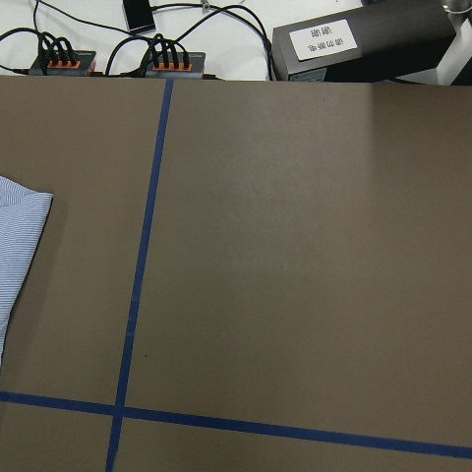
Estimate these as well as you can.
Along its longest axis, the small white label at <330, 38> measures 7.9 centimeters.
